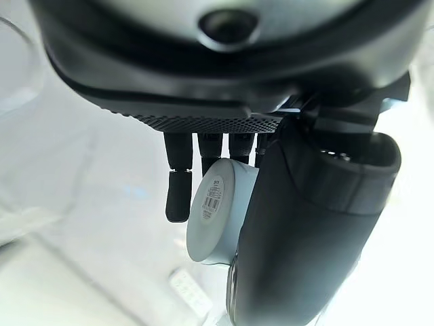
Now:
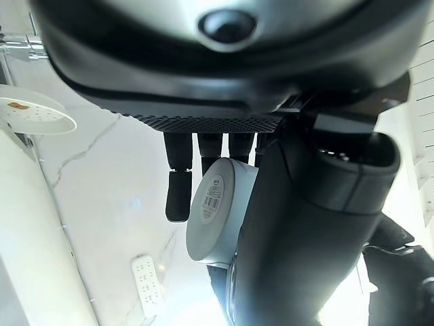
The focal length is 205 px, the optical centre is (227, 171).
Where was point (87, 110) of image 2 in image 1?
[58, 153]
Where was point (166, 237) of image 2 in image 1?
hidden
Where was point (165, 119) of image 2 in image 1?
on the gripper
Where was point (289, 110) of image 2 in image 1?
on the gripper
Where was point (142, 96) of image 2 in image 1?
on the gripper
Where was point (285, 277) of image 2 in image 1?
on the gripper
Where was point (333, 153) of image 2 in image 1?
on the gripper
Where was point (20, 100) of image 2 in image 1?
out of view
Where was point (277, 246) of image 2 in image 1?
on the gripper
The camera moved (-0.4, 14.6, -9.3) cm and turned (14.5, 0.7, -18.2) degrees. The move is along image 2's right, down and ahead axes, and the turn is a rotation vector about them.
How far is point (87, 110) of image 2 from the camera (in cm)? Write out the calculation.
In image 1: (58, 153)
Lens distortion: small
Corrected for the turn = (58, 153) rotated by (-14.5, -0.7, 18.2) degrees = (64, 152)
Disparity in y = 152 - 110 = 42 px
Pixels from centre = 152 - 171 = -19 px
Depth = (focal length × move down - pixels from centre × move ahead) / disparity = (205 × 14.6 - (-19) × (-9.3)) / 42 = (2993 - 176.7) / 42 = 2816.3 / 42 = 67.1 cm
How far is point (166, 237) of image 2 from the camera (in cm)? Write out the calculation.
In image 1: hidden, so can't triangulate
Depth by eye ≈ 78.8 cm
